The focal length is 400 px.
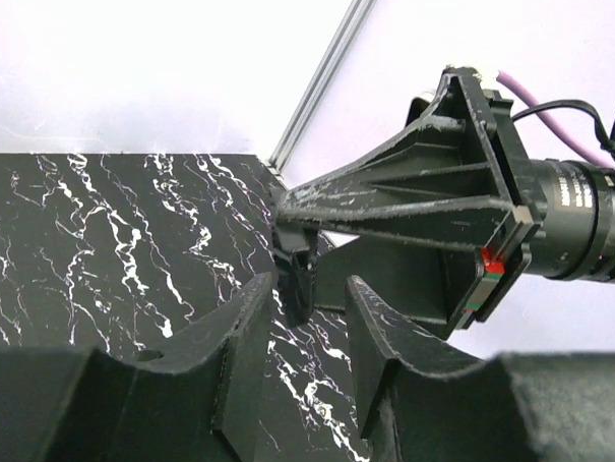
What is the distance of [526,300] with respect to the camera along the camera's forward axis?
25.09 inches

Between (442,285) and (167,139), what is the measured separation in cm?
64.8

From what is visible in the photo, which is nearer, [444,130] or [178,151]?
[444,130]

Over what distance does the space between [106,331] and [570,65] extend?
703 millimetres

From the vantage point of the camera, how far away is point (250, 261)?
25.05 inches

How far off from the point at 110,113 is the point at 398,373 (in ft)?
2.199

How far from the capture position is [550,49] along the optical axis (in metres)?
0.569

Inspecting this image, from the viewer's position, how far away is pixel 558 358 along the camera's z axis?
33 mm

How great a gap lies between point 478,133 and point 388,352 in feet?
0.387

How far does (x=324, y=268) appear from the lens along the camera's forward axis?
195mm

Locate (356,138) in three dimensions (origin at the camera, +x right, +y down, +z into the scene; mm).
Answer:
(99, -187, 806)

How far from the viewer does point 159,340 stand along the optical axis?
46.4 cm

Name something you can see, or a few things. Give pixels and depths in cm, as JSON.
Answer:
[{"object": "comb", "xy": [294, 282], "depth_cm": 16.7}]

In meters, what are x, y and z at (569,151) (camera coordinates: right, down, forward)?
(0.378, -0.115, 0.562)

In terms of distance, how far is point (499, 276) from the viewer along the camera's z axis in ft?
0.520

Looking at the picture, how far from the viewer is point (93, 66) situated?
0.550m

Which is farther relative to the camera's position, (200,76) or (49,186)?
(200,76)

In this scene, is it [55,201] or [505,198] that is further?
[55,201]
